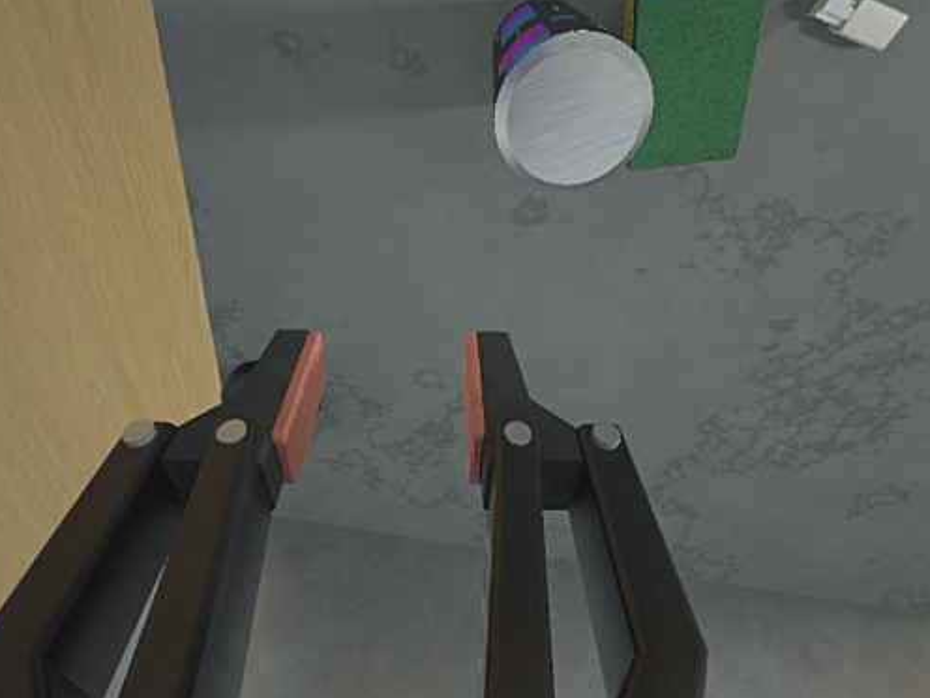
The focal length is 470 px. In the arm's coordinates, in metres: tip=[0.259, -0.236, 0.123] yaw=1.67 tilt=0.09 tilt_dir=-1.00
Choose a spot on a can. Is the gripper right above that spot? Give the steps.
Can: pixel (567, 96)
Spot straight below the gripper: (453, 103)
Offset right in the image: about 0.045 m
Offset up in the image: about 0.039 m
Image right, in the arm's axes = (cos(yaw), sin(yaw)) = (cos(1.67), sin(1.67)) = (-0.099, 0.995)
Image up, in the arm's axes = (-sin(yaw), cos(yaw)) = (-0.995, -0.099)
Move = offset right * image right + offset up * image up = 0.045 * (-0.099, 0.995) + 0.039 * (-0.995, -0.099) = (-0.043, 0.041) m
Goal = tip + move = (0.259, -0.236) + (-0.043, 0.041) = (0.216, -0.195) m
Distance to move = sqrt((-0.043)^2 + 0.041^2) = 0.059 m
Lined up (within 0.02 m)? 0.059 >= 0.02, so no
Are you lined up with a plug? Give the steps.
Plug: pixel (859, 19)
Spot straight below the gripper: (453, 103)
Offset right in the image: about 0.206 m
Offset up in the image: about 0.054 m
Image right, in the arm's axes = (cos(yaw), sin(yaw)) = (cos(1.67), sin(1.67)) = (-0.099, 0.995)
Image up, in the arm's axes = (-sin(yaw), cos(yaw)) = (-0.995, -0.099)
Move = offset right * image right + offset up * image up = 0.206 * (-0.099, 0.995) + 0.054 * (-0.995, -0.099) = (-0.074, 0.200) m
Goal = tip + move = (0.259, -0.236) + (-0.074, 0.200) = (0.185, -0.036) m
Distance to move = sqrt((-0.074)^2 + 0.200^2) = 0.213 m
Lined up (within 0.02 m)? 0.213 >= 0.02, so no
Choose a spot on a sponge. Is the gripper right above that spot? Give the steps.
Sponge: pixel (696, 60)
Spot straight below the gripper: (453, 103)
Offset right in the image: about 0.127 m
Offset up in the image: about 0.034 m
Image right, in the arm's axes = (cos(yaw), sin(yaw)) = (cos(1.67), sin(1.67)) = (-0.099, 0.995)
Image up, in the arm's axes = (-sin(yaw), cos(yaw)) = (-0.995, -0.099)
Move = offset right * image right + offset up * image up = 0.127 * (-0.099, 0.995) + 0.034 * (-0.995, -0.099) = (-0.046, 0.123) m
Goal = tip + move = (0.259, -0.236) + (-0.046, 0.123) = (0.213, -0.113) m
Distance to move = sqrt((-0.046)^2 + 0.123^2) = 0.131 m
Lined up (within 0.02 m)? 0.131 >= 0.02, so no
